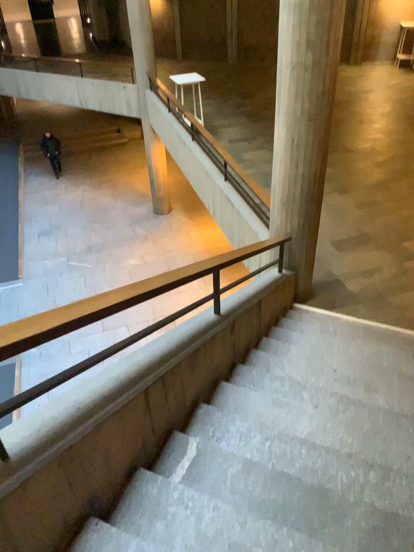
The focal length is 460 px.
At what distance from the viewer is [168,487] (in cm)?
201

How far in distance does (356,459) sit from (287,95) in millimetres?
3056

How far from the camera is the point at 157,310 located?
7.36ft

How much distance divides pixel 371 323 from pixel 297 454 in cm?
273

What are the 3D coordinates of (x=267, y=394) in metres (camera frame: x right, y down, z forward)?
(0.40, 0.81, 2.98)

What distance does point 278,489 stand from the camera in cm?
210

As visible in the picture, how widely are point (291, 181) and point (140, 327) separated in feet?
9.61

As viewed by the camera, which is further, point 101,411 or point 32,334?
point 101,411

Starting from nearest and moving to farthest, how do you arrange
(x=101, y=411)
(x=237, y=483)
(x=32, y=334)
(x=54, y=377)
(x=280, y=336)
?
(x=32, y=334) < (x=54, y=377) < (x=101, y=411) < (x=237, y=483) < (x=280, y=336)

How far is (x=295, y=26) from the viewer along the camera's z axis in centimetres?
374

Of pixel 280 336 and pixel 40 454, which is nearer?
pixel 40 454

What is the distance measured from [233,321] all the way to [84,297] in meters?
1.66

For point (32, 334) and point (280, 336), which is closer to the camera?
point (32, 334)

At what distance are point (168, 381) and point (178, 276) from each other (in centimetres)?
54

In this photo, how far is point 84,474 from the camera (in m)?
1.70

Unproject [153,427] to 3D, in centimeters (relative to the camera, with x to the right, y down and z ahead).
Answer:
(-26, 77, 223)

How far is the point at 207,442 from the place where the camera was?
239 centimetres

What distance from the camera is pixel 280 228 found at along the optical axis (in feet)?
15.6

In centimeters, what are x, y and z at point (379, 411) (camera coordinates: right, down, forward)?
(113, 92, 298)

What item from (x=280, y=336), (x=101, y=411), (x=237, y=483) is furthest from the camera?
(x=280, y=336)

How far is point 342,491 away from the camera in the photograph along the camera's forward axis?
7.11ft

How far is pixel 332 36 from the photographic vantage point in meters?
3.77

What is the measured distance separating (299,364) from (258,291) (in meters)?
0.70
